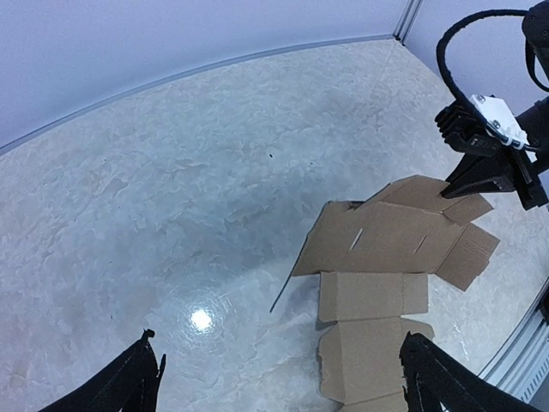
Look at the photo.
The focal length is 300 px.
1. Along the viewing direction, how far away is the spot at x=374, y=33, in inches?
about 28.7 in
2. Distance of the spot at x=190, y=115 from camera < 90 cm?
yes
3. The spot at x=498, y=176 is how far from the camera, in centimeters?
about 21.1 cm
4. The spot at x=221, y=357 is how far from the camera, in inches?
about 12.6 in
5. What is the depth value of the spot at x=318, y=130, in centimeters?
about 50.4 cm
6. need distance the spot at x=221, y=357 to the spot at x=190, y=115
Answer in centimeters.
about 38.0 cm
